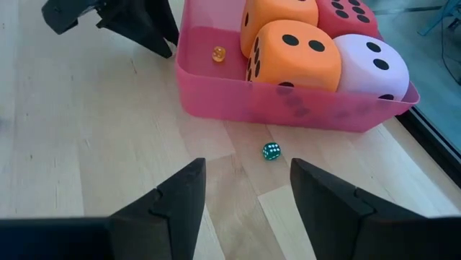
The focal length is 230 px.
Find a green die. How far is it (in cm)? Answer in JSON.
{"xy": [271, 150], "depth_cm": 23.3}
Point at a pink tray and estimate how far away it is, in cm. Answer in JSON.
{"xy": [220, 97], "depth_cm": 21.6}
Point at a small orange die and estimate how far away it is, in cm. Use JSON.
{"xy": [218, 56], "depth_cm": 30.1}
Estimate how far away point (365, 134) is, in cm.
28.9
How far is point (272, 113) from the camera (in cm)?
24.1
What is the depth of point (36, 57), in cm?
25.2
